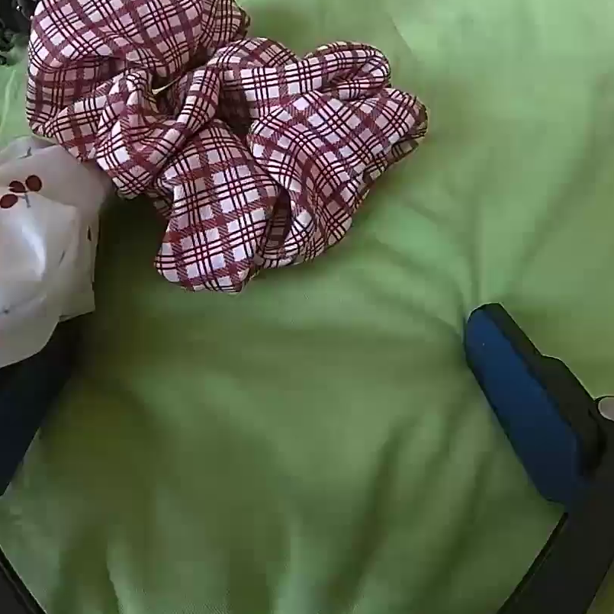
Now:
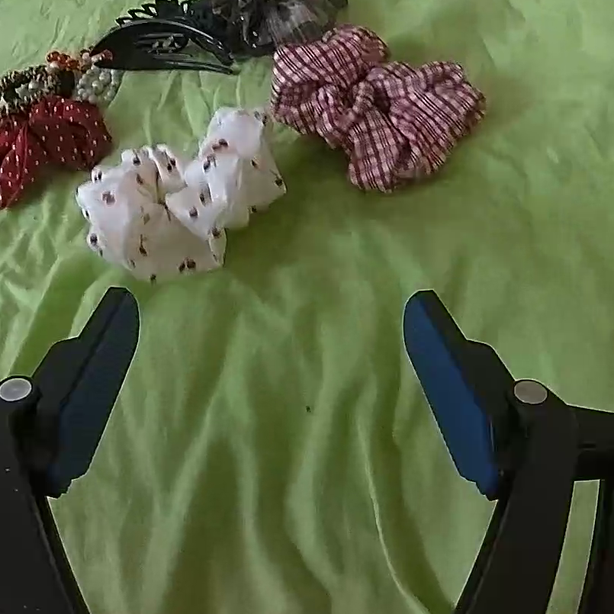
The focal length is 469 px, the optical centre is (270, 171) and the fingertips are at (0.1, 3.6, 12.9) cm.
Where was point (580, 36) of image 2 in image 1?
[534, 22]
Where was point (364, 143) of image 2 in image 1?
[194, 195]
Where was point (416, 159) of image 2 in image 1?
[300, 232]
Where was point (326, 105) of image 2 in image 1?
[122, 108]
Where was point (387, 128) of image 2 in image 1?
[243, 166]
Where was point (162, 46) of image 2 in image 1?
out of view
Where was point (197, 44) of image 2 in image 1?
out of view
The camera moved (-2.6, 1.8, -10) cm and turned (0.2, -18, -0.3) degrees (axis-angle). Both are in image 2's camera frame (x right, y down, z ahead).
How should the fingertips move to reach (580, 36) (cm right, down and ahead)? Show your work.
In image 1: (534, 22)
Lens distortion: too large to triangulate
Depth ≈ 23.0 cm
Right of the camera ≈ 18.7 cm
Down from the camera ≈ -8.1 cm
Offset = (right, down, depth) − fingertips = (18.7, -8.1, 23.0) − (0.1, 3.6, 12.9) = (18.6, -11.7, 10.1) cm
Would the fingertips close on that exact spot? no
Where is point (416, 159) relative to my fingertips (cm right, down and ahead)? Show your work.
In image 1: (300, 232)
Lens distortion: small
Corrected for the turn = (300, 232) rotated by (-0.2, 18, 0.3) degrees = (456, 239)
Parallax in y = 239 − 159 = 80 px
Pixels from centre = 239 − 171 = 68 px
Depth = (focal length × move down − pixels from centre × move ahead) ÷ parallax = (469 × 1.8 − 68 × (-10)) ÷ 80 = (844.2 − (-680)) ÷ 80 = 1524.2 ÷ 80 = 19.1 cm
Right of the camera ≈ 6.1 cm
Down from the camera ≈ -0.5 cm
Offset = (right, down, depth) − fingertips = (6.1, -0.5, 19.1) − (0.1, 3.6, 12.9) = (6.0, -4.1, 6.2) cm
Would the fingertips close on that exact spot? no
